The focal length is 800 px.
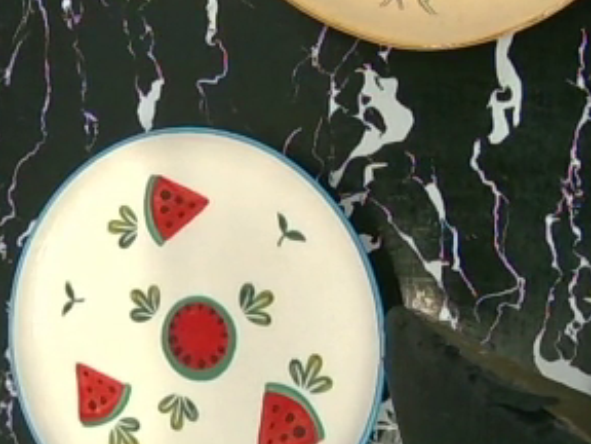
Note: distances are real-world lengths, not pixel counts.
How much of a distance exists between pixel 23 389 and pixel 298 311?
0.520 feet

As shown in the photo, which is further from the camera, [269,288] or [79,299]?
[79,299]

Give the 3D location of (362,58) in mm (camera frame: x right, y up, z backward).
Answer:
(30, 77, -386)

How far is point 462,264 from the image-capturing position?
14.45 inches

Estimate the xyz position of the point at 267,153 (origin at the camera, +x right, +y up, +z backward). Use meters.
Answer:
(-0.014, 0.032, -0.377)

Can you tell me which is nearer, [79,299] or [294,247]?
[294,247]

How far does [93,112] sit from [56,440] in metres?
0.18

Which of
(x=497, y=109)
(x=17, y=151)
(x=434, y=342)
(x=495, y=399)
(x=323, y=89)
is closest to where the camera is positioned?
(x=495, y=399)

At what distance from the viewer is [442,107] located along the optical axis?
1.224 feet

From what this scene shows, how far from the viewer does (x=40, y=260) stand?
0.42 m

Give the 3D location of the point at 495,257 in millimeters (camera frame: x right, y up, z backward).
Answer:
(85, -15, -363)

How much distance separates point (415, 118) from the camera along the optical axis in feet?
1.24

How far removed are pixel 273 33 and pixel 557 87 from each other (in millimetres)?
133

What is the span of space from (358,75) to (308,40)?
31mm

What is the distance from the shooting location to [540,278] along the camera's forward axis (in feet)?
1.17

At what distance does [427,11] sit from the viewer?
1.178 feet

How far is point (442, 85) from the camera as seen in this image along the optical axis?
1.225 feet

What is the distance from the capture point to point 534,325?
35.7cm

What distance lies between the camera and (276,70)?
0.40m

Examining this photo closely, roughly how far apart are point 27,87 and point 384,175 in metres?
0.22

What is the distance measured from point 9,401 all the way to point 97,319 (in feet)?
0.28

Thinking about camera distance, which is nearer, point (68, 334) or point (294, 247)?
point (294, 247)

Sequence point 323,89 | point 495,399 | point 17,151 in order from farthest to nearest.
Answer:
point 17,151, point 323,89, point 495,399
